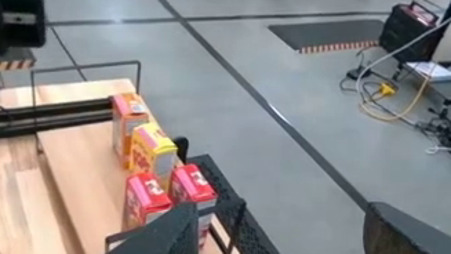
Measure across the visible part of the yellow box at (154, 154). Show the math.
Physical size ≈ 7.9 cm
Opposite edges: (131, 149), (176, 160)
Size in pixels = √((176 - 131)² + (160 - 149)²) = 46 px
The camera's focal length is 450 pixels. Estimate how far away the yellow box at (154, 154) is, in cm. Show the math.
Distance = focal length × physical size / size in pixels = 450 × 7.9 / 46 = 77.3 cm
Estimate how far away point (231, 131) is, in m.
2.533
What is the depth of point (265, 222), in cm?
203.6
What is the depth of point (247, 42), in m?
3.491
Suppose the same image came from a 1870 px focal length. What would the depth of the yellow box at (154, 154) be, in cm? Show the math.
Distance = focal length × physical size / size in pixels = 1870 × 7.9 / 46 = 321.2 cm
